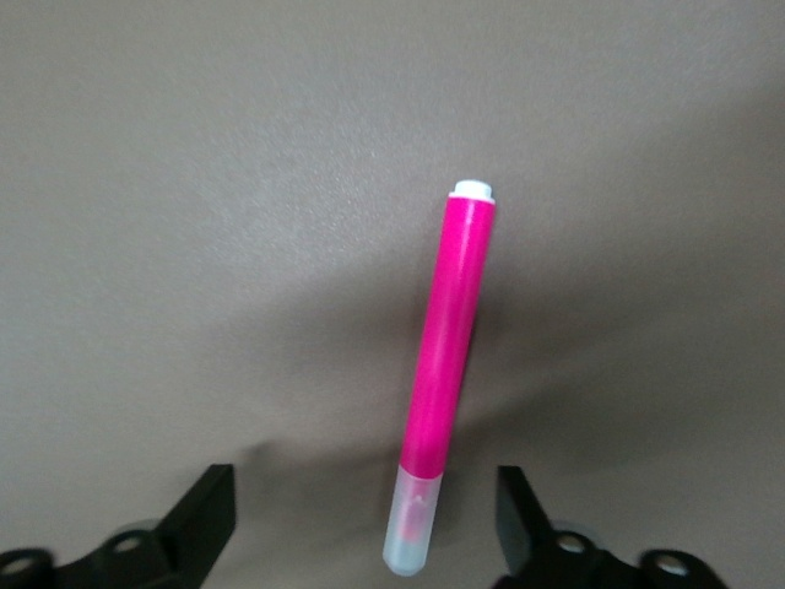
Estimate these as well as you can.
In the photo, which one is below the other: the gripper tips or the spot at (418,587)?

the spot at (418,587)

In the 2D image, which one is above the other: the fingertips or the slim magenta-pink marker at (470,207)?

the slim magenta-pink marker at (470,207)

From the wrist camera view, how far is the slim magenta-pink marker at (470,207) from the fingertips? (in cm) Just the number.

9.8

